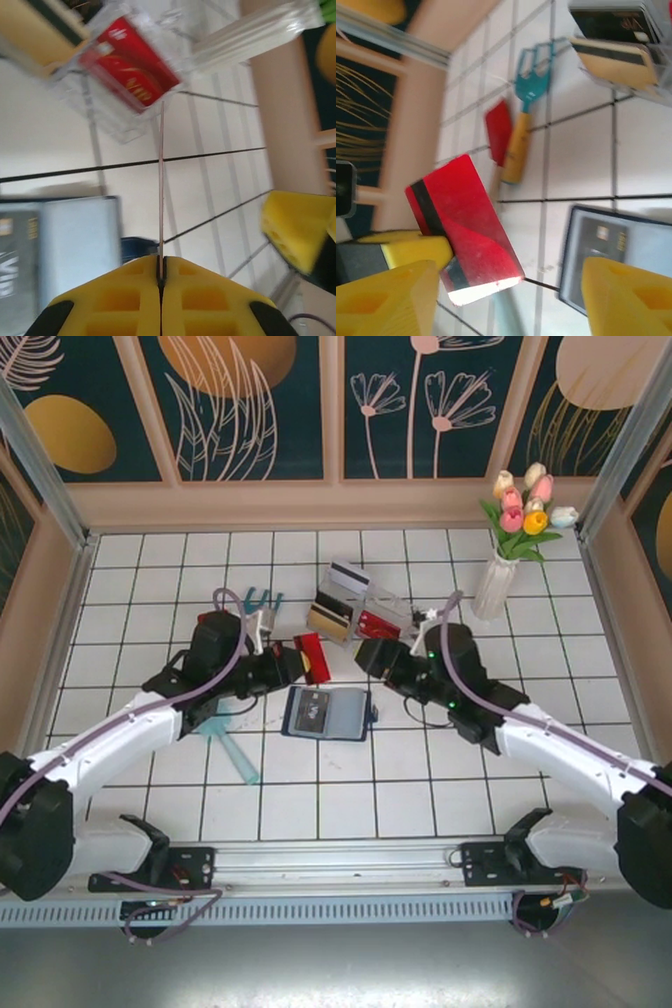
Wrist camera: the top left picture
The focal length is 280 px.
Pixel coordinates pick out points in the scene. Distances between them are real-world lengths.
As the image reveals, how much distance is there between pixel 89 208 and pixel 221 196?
27.0 centimetres

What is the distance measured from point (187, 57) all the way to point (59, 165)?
0.980 ft

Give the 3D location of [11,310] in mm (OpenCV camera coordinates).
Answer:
(-108, 98, 185)

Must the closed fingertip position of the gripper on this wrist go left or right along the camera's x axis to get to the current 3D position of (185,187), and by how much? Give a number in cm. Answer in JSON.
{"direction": "right", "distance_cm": 2.6}

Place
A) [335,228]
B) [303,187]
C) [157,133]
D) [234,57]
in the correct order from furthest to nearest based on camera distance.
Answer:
1. [303,187]
2. [234,57]
3. [157,133]
4. [335,228]

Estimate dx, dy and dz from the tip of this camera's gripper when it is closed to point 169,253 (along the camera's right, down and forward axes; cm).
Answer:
(0.3, 7.1, 24.9)

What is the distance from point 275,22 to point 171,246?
1.078 ft

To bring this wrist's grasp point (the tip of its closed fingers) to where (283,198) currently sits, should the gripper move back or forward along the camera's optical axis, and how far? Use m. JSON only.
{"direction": "forward", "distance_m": 0.083}

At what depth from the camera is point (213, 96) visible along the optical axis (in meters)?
0.499

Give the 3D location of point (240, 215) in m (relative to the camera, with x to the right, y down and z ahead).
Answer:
(0.132, 0.088, 0.511)

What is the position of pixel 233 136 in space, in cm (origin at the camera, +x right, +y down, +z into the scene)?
(12.6, -6.0, 54.0)

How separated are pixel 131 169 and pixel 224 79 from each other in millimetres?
334

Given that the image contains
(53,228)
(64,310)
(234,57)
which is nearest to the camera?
(64,310)

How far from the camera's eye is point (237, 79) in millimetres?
600

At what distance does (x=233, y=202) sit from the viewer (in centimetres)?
49.7

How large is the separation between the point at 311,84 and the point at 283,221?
59.4 cm

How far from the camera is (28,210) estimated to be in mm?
205

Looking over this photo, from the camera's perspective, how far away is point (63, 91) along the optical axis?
0.258 meters

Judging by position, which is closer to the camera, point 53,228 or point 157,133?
point 53,228

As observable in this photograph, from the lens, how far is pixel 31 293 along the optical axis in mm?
197

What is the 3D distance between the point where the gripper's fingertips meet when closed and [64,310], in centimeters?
4.0

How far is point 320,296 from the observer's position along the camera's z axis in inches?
26.56

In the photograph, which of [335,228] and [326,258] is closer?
[335,228]

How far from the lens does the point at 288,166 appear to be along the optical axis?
2.275ft

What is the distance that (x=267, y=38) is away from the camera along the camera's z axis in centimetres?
39.3

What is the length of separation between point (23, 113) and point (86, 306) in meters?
0.208

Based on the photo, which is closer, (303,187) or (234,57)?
(234,57)
